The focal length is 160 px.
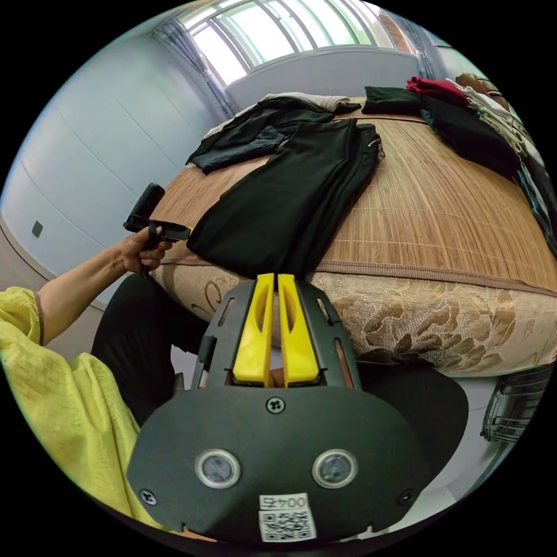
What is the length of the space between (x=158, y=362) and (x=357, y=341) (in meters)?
0.44

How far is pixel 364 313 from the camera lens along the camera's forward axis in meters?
0.17

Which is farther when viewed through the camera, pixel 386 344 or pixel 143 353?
pixel 143 353

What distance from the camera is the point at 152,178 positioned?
3.546 feet

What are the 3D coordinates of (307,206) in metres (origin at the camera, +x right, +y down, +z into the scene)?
(0.039, -0.110, 0.215)

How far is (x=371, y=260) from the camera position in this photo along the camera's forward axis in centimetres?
17.6

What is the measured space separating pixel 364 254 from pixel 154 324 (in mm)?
494

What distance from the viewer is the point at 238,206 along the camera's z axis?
0.910ft

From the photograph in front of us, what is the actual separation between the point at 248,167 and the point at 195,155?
2.659 feet

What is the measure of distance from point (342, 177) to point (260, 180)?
0.571ft

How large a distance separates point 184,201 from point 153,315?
0.48m

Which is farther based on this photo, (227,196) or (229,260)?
(227,196)

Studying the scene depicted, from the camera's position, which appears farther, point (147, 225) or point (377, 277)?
point (147, 225)

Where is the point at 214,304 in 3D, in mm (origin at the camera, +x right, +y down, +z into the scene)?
(-124, 41, 295)

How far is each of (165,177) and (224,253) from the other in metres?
1.76

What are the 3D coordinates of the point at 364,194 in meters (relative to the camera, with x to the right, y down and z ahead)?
(0.143, -0.150, 0.228)

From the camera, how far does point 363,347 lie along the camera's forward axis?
7.18 inches

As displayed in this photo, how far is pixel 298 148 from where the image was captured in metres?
0.34

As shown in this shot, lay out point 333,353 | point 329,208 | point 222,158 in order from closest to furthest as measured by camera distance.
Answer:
point 333,353 < point 329,208 < point 222,158

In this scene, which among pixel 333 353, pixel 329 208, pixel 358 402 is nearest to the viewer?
pixel 358 402

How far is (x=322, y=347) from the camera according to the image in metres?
0.07

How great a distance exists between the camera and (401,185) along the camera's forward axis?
0.20 m

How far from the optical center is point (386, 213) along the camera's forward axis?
0.640ft
